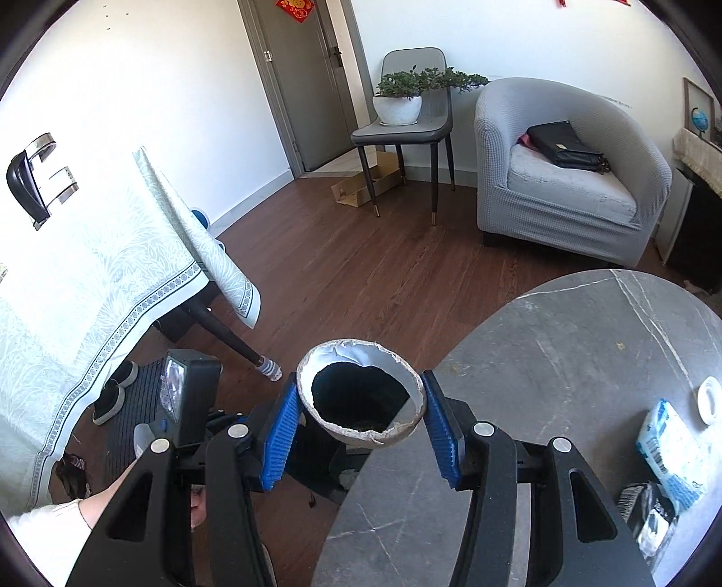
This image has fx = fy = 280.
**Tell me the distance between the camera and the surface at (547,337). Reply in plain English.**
It's roughly 15.9 centimetres from the lens.

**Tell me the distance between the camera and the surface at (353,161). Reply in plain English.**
It's roughly 205.2 centimetres from the lens.

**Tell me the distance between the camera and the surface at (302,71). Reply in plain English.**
It's roughly 159.6 centimetres from the lens.

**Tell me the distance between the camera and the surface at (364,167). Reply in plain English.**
It's roughly 117.2 centimetres from the lens.

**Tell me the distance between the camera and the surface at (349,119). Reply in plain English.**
It's roughly 217.4 centimetres from the lens.

